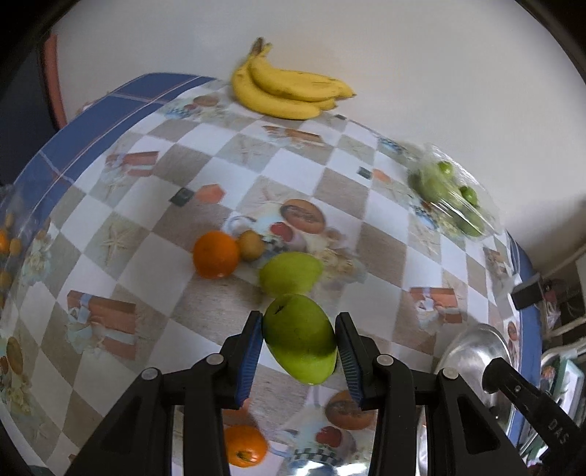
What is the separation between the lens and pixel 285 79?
0.28 meters

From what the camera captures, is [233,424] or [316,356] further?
[233,424]

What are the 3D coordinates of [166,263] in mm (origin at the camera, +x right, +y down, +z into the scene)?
(-121, 5, 183)

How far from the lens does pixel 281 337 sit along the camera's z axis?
0.10 metres

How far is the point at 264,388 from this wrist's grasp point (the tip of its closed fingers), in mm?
81

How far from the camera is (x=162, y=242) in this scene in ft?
0.62

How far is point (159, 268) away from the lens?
7.04 inches

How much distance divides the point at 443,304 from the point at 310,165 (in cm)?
25.0

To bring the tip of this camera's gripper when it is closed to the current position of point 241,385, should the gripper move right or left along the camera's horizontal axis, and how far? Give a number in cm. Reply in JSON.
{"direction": "left", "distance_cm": 1.9}

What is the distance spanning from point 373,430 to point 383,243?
205mm

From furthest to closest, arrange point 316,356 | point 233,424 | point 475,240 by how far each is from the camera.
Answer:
1. point 475,240
2. point 233,424
3. point 316,356

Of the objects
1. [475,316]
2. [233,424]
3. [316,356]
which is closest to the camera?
[316,356]

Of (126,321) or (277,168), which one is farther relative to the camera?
(277,168)

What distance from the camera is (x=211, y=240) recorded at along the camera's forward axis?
0.17m

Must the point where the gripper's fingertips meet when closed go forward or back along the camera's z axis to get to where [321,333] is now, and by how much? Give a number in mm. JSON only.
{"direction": "back", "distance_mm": 30}

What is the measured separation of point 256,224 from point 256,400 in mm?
164

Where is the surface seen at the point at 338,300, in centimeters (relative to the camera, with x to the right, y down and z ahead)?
(3.9, 4.0, 21.0)

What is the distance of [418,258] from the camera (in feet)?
0.84

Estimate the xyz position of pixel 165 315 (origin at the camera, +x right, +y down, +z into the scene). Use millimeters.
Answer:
(-112, 48, 164)

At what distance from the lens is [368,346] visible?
84 mm

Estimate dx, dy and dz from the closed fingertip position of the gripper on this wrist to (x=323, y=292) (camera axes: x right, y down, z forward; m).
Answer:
(0.025, -0.003, 0.080)

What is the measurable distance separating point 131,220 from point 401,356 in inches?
12.47

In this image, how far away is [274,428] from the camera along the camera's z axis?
0.14 m

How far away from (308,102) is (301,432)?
1.440ft

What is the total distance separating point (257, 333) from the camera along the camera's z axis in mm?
100

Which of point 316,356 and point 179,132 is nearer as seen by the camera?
point 316,356

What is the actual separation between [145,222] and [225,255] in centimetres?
10.9
